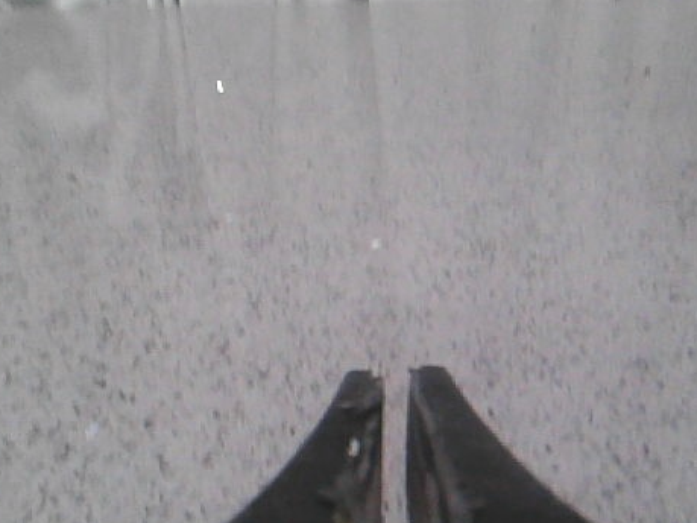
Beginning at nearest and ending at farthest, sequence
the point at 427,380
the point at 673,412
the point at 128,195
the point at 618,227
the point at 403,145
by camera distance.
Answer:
1. the point at 427,380
2. the point at 673,412
3. the point at 618,227
4. the point at 128,195
5. the point at 403,145

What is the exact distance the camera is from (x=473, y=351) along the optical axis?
0.748ft

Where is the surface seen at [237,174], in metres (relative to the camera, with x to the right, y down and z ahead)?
(-0.050, -0.040, 0.344)

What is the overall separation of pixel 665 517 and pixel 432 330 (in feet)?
0.290

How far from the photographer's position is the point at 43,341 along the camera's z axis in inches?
9.47

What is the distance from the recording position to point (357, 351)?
230mm

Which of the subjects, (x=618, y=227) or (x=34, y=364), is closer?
(x=34, y=364)

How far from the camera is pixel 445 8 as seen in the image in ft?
1.973

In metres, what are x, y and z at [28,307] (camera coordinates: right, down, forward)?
(-0.106, 0.015, 0.256)

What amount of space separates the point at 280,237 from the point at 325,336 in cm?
6.7

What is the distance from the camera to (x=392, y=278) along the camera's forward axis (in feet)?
0.867

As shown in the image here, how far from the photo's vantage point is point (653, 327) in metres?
0.235

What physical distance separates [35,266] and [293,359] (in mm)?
112

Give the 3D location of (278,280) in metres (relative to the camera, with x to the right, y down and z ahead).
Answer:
(-0.025, 0.007, 0.266)

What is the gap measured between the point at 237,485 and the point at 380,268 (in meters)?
0.105

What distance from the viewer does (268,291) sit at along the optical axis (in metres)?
0.261

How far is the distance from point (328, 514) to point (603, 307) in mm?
193

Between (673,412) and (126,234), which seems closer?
(673,412)

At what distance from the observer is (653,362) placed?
0.722 ft

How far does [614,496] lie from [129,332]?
0.151 m

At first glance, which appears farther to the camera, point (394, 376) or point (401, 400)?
point (394, 376)

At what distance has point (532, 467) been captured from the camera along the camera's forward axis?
18.8 centimetres

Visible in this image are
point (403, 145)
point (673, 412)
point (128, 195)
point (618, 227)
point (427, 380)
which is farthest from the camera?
point (403, 145)
